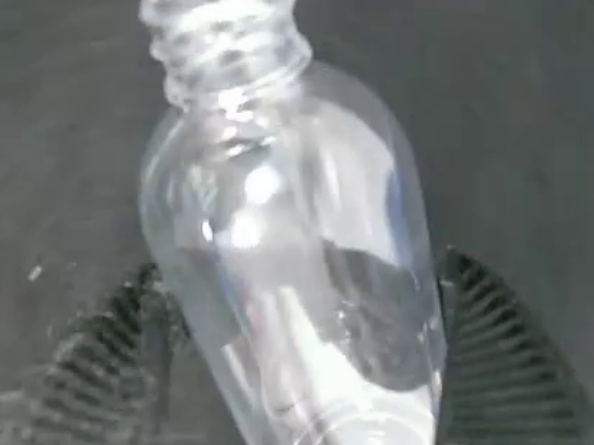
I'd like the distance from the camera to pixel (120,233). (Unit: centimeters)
It's 15.8 centimeters away.
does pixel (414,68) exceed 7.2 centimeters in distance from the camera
Yes
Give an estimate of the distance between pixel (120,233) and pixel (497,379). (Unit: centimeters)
Around 9.5 centimeters, point to point.
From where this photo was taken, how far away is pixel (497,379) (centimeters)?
9.9 centimeters or so.
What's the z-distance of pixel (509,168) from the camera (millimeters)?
Roughly 172 millimeters.
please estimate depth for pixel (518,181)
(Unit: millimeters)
Looks like 173 millimeters.
